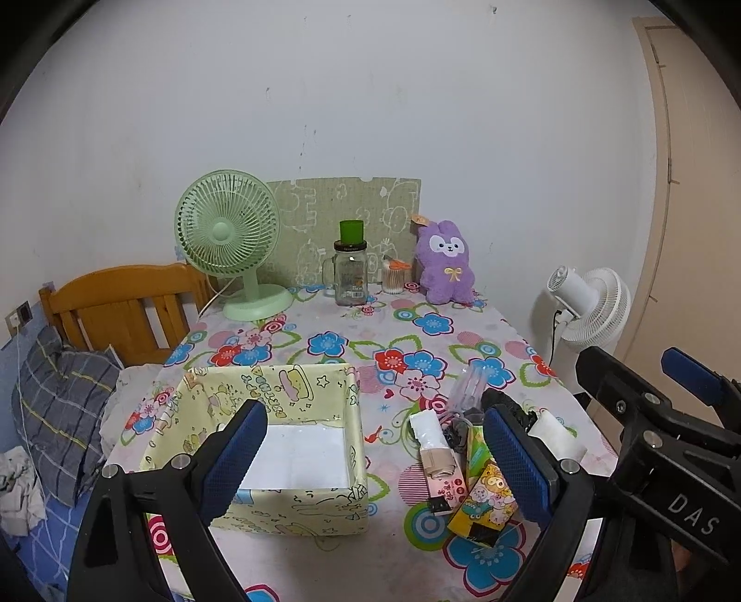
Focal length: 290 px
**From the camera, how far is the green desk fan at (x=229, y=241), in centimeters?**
45.8 centimeters.

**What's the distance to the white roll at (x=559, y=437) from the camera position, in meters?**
Roughly 0.235 meters.

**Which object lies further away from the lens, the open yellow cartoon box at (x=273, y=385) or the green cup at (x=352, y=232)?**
It would be the green cup.

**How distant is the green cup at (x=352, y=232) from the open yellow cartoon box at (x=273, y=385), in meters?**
About 0.392 meters apart.

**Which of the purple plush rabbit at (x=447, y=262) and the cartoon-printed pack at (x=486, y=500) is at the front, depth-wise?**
That would be the cartoon-printed pack.

